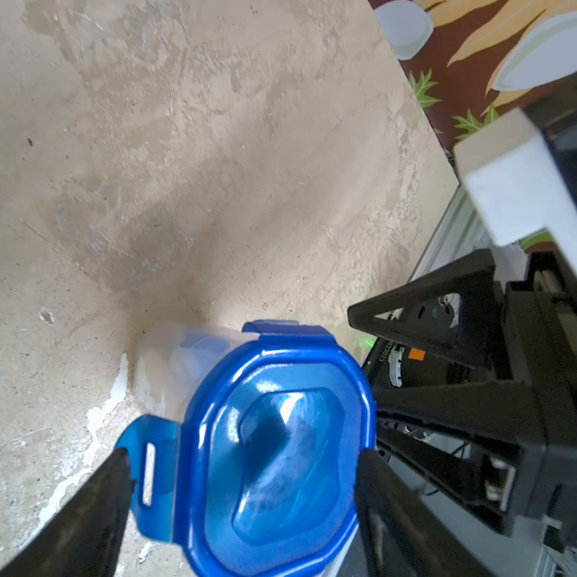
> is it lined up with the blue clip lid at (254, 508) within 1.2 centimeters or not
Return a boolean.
False
